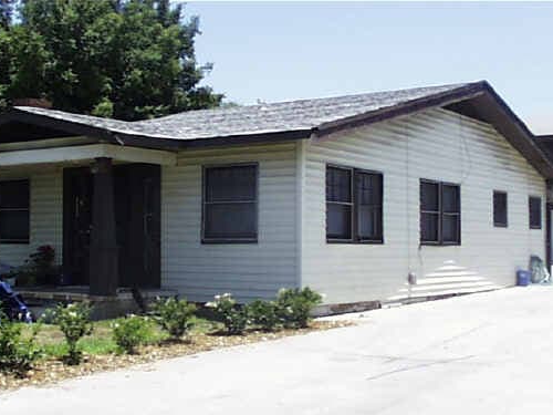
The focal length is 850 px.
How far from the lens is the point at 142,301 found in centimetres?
1377

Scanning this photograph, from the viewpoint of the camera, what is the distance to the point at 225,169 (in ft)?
47.8

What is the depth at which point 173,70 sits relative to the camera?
91.7ft

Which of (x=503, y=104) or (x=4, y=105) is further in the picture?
(x=4, y=105)

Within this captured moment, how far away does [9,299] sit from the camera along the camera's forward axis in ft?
41.6

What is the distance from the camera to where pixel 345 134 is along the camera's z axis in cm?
1464

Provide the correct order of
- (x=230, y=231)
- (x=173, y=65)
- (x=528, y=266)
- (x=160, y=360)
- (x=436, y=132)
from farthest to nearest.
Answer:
(x=173, y=65)
(x=528, y=266)
(x=436, y=132)
(x=230, y=231)
(x=160, y=360)

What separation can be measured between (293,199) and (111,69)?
1462 cm

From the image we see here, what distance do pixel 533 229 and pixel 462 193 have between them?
17.1ft

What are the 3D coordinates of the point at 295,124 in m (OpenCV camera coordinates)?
(0.31, -1.33, 13.55)

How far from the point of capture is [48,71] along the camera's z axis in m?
25.5

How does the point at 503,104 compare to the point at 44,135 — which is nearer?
the point at 44,135

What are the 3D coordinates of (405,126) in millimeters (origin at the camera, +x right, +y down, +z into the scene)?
(2560, -1605, 16890)

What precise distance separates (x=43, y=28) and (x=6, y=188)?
1001 cm

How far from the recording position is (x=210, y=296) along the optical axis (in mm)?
14506

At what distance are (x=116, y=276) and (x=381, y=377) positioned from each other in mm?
6106

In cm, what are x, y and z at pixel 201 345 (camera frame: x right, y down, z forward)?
(-95, 177, 1082)

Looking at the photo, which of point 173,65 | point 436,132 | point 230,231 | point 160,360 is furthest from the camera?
point 173,65

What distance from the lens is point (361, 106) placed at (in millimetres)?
15223

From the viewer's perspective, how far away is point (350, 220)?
1520 cm

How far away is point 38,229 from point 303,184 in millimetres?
6417

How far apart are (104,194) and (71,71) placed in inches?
527

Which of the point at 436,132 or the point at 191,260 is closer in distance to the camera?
the point at 191,260
